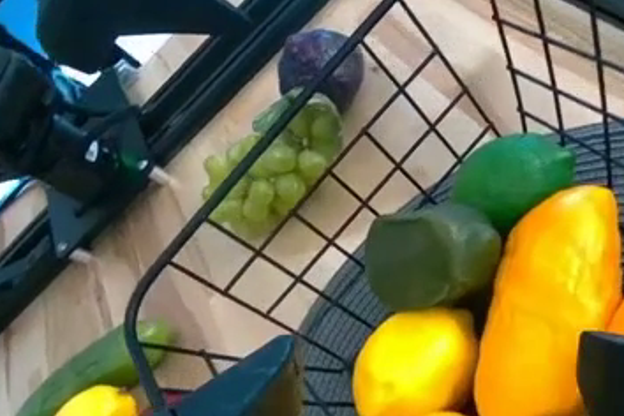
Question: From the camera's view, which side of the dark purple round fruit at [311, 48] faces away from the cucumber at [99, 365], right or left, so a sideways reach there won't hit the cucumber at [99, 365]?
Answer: Right

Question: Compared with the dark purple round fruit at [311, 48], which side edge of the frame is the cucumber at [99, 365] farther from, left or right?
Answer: Right

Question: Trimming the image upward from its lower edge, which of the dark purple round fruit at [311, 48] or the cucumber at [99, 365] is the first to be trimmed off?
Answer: The cucumber

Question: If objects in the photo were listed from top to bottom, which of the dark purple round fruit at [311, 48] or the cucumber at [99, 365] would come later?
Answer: The cucumber

